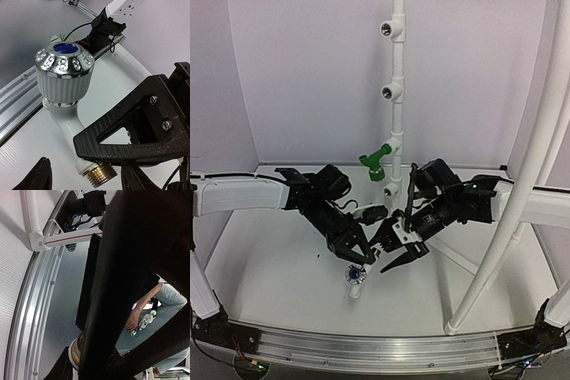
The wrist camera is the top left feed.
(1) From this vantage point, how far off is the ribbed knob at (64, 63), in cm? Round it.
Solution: Estimated at 7 centimeters.
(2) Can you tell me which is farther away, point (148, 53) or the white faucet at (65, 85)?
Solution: My answer is point (148, 53).
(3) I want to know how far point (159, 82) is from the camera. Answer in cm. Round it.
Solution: It's about 10 centimeters away.
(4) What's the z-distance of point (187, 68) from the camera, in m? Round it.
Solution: The camera is 0.09 meters from point (187, 68).
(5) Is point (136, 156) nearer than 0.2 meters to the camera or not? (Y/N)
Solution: Y
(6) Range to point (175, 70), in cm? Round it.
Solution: About 10 centimeters from the camera.
